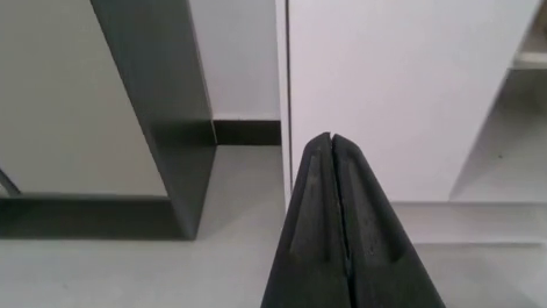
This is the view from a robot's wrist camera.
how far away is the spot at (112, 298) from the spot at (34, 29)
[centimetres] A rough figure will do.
roughly 44 cm
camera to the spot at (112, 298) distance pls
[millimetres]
The depth is 653 mm.
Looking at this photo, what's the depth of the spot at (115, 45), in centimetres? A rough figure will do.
It's about 42 cm away.
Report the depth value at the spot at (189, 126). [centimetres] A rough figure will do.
The camera is 67 cm from the spot at (189, 126).
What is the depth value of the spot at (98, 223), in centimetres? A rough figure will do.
Looks like 71 cm.
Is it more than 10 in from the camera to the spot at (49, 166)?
yes
